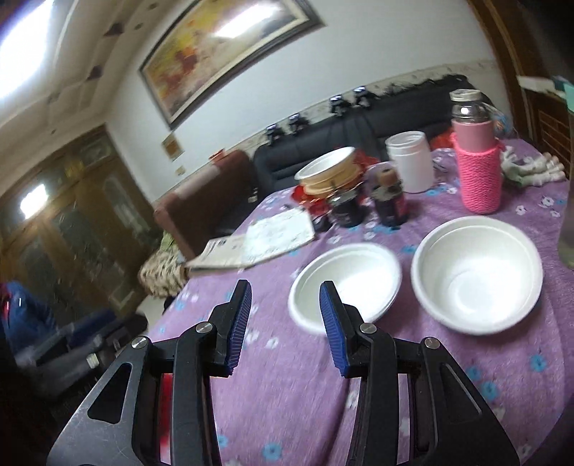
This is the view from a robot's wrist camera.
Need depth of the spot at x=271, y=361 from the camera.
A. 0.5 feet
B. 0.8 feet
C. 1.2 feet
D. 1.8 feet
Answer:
B.
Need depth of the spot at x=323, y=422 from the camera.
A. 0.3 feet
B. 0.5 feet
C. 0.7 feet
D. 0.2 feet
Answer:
B.
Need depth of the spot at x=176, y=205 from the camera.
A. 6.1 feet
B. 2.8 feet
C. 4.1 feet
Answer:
C.
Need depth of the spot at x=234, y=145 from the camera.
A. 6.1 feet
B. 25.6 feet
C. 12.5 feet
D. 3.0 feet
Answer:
A.
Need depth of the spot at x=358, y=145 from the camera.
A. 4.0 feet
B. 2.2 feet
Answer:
A.
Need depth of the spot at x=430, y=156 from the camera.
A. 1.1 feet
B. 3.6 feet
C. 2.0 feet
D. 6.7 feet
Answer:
A.
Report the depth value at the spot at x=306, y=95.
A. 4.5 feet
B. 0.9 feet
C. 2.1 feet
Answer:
A.
